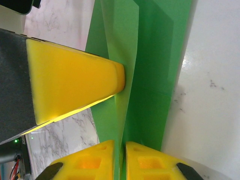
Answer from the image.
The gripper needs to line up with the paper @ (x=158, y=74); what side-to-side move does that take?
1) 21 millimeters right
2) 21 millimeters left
1
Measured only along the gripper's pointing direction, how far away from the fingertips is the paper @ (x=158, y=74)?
12 millimeters
